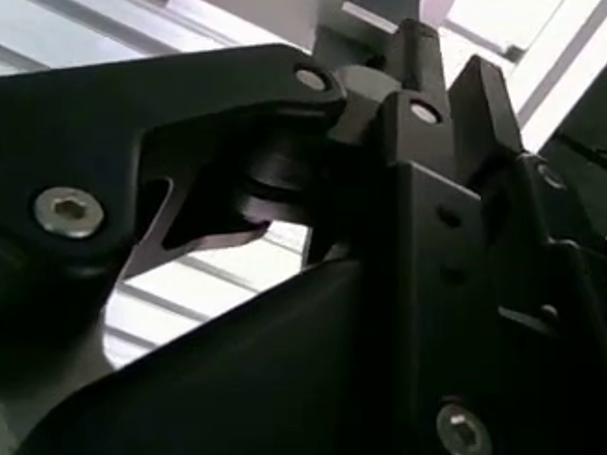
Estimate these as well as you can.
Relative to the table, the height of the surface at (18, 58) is 0.0 inches.
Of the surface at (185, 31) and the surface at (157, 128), the surface at (157, 128) is higher.
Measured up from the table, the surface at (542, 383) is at 9.9 inches.
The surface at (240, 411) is 10.5 inches above the table.
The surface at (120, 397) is 10.6 inches above the table.
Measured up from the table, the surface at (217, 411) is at 10.5 inches.
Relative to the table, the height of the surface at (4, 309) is 10.2 inches.
